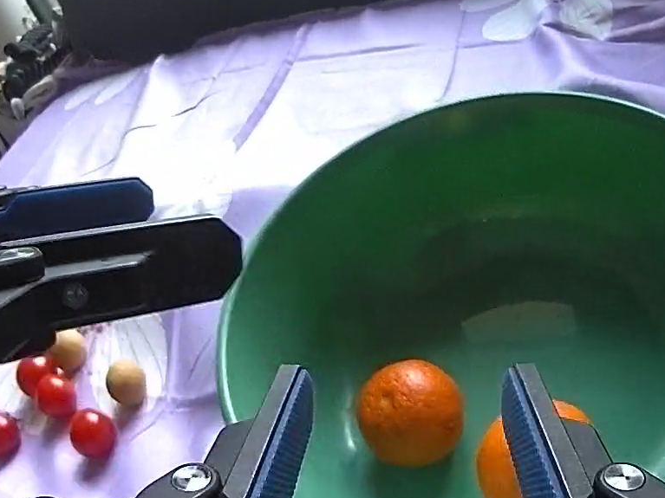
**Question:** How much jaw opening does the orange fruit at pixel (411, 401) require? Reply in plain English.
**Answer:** 41 mm

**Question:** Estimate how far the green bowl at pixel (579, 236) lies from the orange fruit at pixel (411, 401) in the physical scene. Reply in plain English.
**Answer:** 118 mm

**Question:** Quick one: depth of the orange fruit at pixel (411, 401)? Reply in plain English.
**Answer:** The depth is 192 mm.

